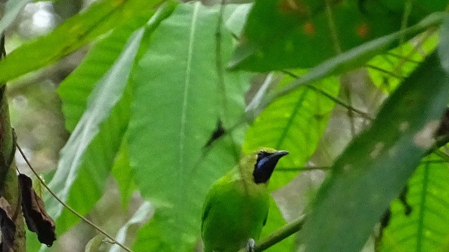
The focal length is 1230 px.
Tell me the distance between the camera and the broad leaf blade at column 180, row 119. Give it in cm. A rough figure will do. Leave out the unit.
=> 108
